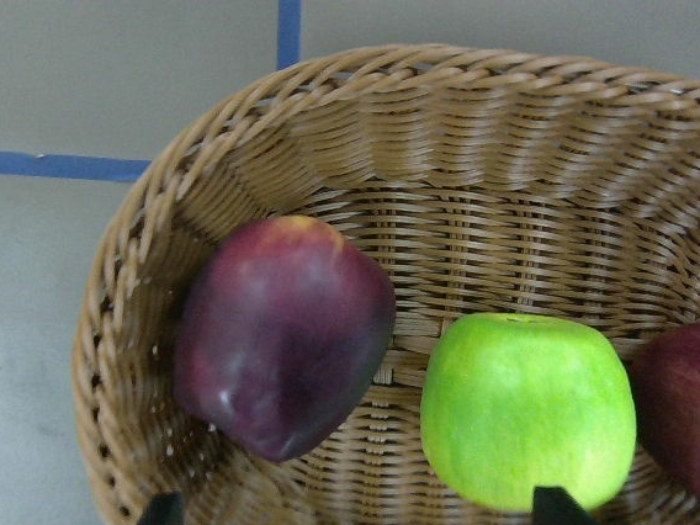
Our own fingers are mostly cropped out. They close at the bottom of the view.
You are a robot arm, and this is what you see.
Aligning with the green apple @ (526, 399). Lateral correction? Vertical correction? A rough figure will do. Use a full sentence.
=> To aim the arm at the green apple @ (526, 399), jog it 65 mm to the right and 15 mm up.
In the tool frame, what is the left/right and up/down move toward the red apple @ (667, 370)? A rough figure will do. Use a full sentence.
=> For the TCP to aim directly at the red apple @ (667, 370), the required in-plane correction is 138 mm to the right and 17 mm up.
How far is the green apple @ (526, 399) in front of your fingers, counting only the direction they point? A rough figure will do. Use a full sentence.
=> For the fingertips to be even with the green apple @ (526, 399), the arm must advance 47 mm.
Forward distance along the tool axis, fingertips to the red apple @ (667, 370)? A rough figure will do. Use a full sentence.
=> The gripper's remaining advance to be level with the red apple @ (667, 370) is 84 mm.
